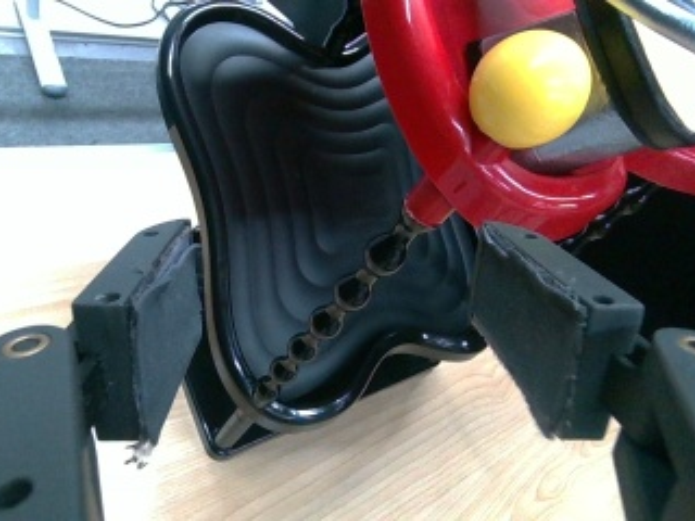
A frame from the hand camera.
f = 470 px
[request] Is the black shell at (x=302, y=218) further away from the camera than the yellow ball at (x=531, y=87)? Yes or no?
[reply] Yes.
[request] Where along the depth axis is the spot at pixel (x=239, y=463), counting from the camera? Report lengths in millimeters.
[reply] About 365 mm.
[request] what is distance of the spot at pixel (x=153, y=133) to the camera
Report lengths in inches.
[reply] About 56.1 in.
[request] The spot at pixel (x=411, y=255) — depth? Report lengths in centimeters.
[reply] About 42.7 cm.
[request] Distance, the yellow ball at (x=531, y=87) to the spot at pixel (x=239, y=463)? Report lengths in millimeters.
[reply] About 341 mm.
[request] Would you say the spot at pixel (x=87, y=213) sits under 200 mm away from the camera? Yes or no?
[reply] No.
